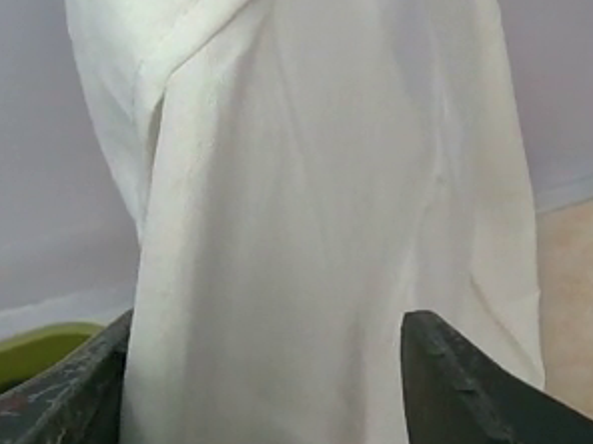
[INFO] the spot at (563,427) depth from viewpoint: 91mm
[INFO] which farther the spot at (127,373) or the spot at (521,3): The spot at (521,3)
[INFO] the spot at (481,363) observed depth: 115mm
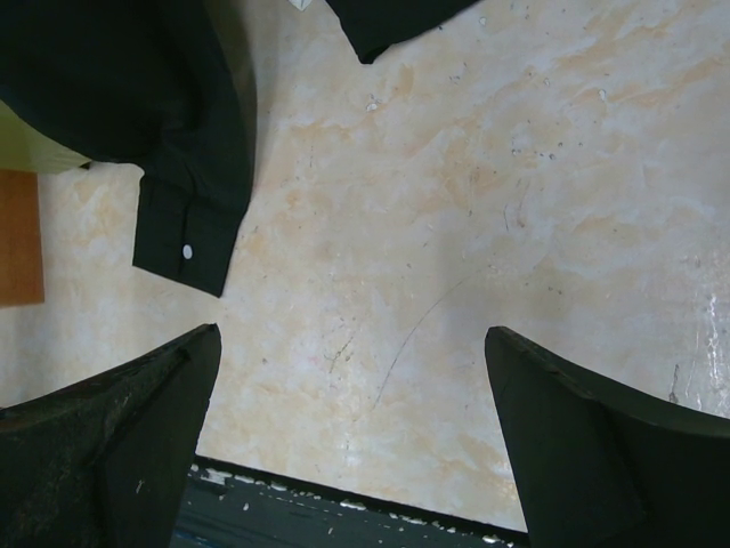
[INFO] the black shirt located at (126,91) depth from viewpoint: 283mm
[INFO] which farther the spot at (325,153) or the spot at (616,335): The spot at (325,153)
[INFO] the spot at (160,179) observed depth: 391mm
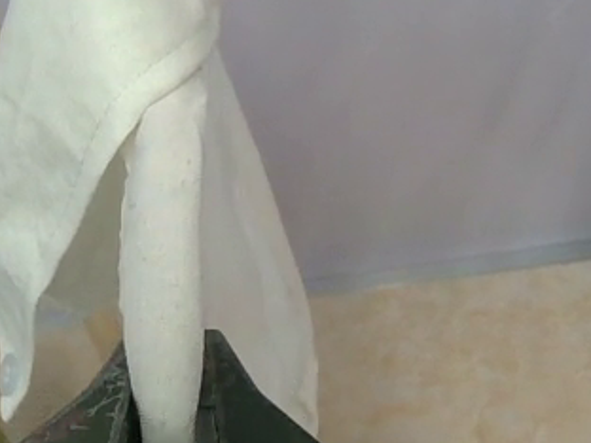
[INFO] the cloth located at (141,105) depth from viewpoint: 127mm
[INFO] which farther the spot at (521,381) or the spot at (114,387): The spot at (521,381)
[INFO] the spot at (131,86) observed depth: 128mm
